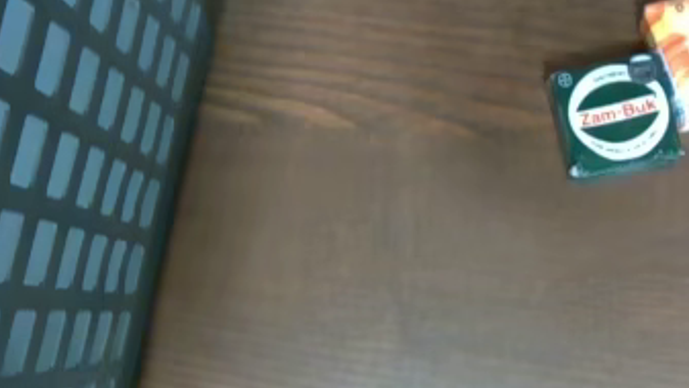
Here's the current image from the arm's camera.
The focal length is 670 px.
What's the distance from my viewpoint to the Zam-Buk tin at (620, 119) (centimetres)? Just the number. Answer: 36.0
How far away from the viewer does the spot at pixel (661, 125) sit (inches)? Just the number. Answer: 13.9
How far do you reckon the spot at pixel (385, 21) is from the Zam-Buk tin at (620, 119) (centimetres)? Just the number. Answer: 15.9
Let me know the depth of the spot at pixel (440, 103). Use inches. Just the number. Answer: 16.2
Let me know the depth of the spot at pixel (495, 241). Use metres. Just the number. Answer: 0.386
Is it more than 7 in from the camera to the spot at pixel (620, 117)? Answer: Yes.
